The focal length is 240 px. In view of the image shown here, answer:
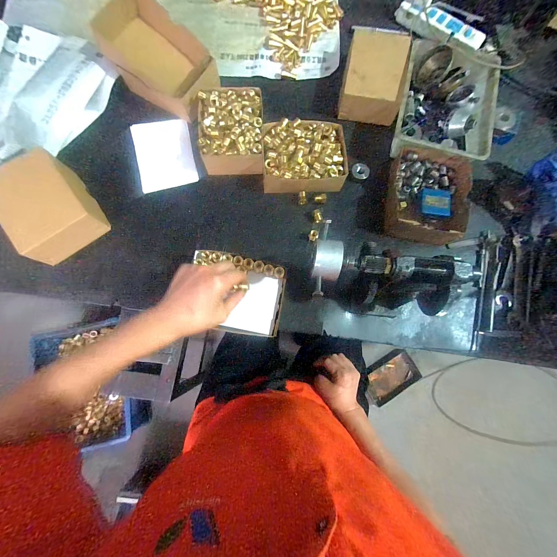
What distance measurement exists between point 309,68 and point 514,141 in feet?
1.56

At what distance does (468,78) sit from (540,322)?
506mm

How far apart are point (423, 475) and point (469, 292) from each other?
31.95 inches

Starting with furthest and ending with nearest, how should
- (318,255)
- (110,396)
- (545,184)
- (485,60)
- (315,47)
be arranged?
(110,396)
(315,47)
(485,60)
(545,184)
(318,255)

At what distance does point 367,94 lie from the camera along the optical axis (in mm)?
469

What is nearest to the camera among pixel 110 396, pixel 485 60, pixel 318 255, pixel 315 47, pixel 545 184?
pixel 318 255

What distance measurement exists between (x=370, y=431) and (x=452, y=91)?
2.262ft

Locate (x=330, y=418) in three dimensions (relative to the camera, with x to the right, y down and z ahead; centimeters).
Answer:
(9.6, 25.8, 44.0)

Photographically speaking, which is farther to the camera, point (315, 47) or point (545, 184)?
point (315, 47)

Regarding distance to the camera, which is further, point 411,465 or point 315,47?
point 411,465

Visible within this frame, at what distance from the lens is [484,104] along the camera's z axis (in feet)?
1.55

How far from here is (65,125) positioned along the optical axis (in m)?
0.46

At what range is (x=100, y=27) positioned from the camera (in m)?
0.42

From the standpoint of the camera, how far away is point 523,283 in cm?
45.3

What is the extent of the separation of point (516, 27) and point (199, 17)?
70.5cm

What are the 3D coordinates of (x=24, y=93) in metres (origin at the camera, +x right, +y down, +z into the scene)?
(-0.456, -0.332, 0.428)

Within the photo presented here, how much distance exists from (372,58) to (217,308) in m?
0.57

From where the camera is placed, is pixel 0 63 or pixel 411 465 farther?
pixel 411 465

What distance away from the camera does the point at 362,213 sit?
48.1cm

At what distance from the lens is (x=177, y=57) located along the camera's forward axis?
479mm

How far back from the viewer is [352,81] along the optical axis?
0.47 metres

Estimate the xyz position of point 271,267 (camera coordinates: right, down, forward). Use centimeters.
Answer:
(-1.1, -1.7, 38.1)

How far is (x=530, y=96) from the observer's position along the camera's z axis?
1.822 feet
